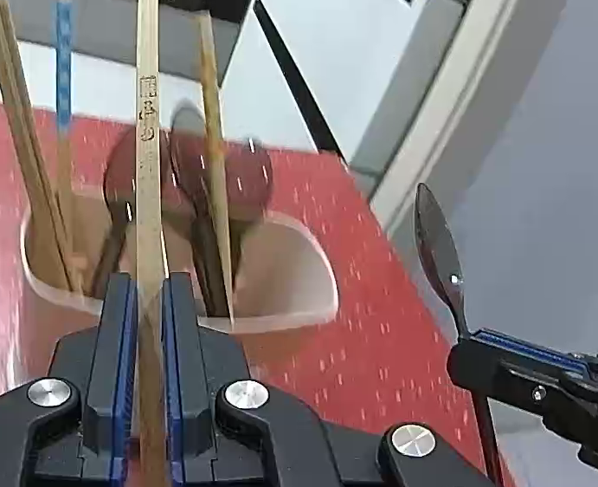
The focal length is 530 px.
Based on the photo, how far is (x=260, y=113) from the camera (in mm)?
1152

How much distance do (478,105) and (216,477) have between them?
538 mm

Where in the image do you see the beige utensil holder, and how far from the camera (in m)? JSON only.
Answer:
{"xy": [284, 295], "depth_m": 0.319}

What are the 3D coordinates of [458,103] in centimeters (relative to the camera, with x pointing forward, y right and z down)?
(54.4, 17.6, -13.9)

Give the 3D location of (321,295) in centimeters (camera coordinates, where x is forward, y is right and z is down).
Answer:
(28.8, 1.3, 2.8)

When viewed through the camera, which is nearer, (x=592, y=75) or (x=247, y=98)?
(x=592, y=75)

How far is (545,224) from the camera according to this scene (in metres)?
0.694

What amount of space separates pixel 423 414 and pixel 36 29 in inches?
74.90

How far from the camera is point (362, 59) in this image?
0.750m

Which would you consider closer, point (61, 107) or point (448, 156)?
point (61, 107)

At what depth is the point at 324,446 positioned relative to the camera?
0.248ft

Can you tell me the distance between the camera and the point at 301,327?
257 millimetres

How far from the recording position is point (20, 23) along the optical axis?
166.2 cm

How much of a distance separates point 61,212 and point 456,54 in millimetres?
461

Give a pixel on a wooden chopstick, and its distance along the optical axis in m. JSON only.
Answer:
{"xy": [147, 113], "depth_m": 0.144}

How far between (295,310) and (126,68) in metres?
1.816

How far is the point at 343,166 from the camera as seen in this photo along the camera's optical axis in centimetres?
68.9

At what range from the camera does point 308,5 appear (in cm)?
98.2

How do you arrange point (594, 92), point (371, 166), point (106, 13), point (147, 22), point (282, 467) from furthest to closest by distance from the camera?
point (106, 13) > point (371, 166) > point (594, 92) > point (147, 22) > point (282, 467)
